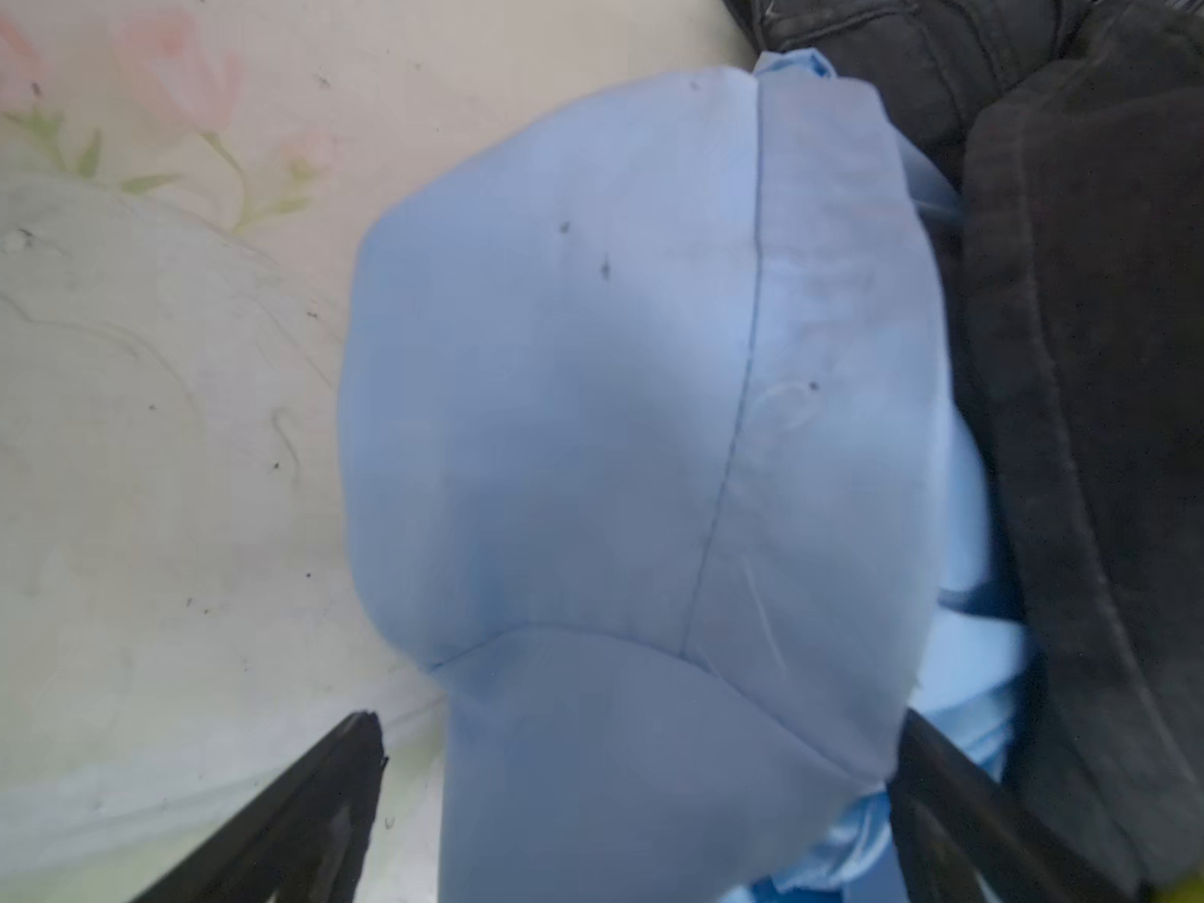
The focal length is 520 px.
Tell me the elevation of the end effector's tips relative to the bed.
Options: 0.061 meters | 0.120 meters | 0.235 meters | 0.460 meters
0.061 meters
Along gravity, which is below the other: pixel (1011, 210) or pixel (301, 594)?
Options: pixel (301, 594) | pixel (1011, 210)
pixel (301, 594)
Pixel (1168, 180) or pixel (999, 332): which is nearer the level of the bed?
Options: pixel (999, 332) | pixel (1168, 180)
pixel (999, 332)
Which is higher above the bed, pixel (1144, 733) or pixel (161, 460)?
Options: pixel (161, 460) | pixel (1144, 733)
pixel (1144, 733)
